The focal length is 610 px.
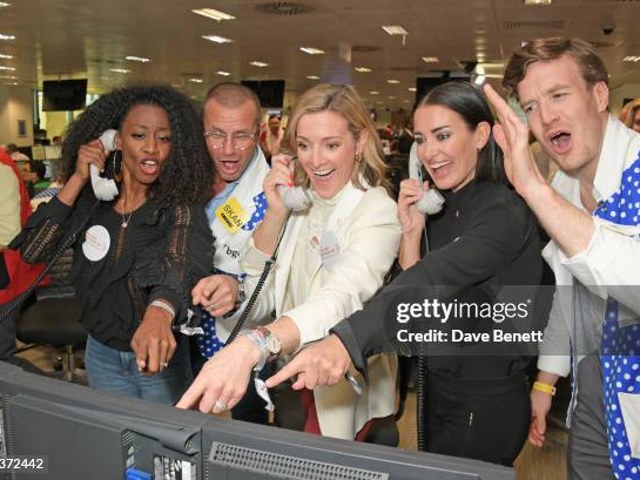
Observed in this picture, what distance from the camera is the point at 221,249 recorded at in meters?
2.09

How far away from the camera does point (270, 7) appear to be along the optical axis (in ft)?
27.9

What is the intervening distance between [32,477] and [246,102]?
1.52m

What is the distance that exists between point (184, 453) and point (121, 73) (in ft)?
58.1

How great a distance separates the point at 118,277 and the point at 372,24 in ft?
28.9

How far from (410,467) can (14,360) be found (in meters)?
3.22

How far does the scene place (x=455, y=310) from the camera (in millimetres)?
1576

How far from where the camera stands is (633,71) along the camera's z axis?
16.5 m

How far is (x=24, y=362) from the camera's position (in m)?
3.50

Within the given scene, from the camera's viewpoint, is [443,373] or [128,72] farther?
[128,72]

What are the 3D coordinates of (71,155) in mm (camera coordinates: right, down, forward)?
(-832, -283, 2052)

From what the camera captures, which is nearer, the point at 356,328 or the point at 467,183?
the point at 356,328

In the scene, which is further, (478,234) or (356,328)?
(478,234)

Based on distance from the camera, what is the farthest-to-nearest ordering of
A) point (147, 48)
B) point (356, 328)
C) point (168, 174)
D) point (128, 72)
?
point (128, 72)
point (147, 48)
point (168, 174)
point (356, 328)

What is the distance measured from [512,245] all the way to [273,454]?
986 mm

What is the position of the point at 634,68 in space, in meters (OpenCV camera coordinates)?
(8.16, -4.44, 15.96)

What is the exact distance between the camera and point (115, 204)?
6.43 feet

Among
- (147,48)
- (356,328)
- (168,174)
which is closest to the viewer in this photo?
(356,328)

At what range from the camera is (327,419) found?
1565mm

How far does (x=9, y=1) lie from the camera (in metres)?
8.10

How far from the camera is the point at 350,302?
142 centimetres

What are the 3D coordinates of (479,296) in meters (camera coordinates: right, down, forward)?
(0.41, 0.14, 1.57)

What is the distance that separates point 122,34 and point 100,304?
1003 cm
